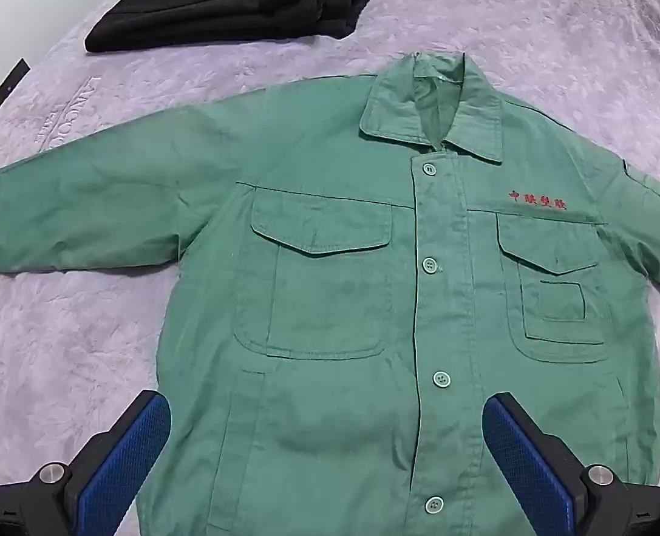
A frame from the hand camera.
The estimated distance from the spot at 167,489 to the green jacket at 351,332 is 8.4 inches.
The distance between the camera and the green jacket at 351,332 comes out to 12.7 inches.
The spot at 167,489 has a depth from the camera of 9.7 inches.
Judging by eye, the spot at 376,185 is 15.1 inches from the camera.
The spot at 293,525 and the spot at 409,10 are 28.8 inches apart.
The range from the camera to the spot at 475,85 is 16.7 inches.
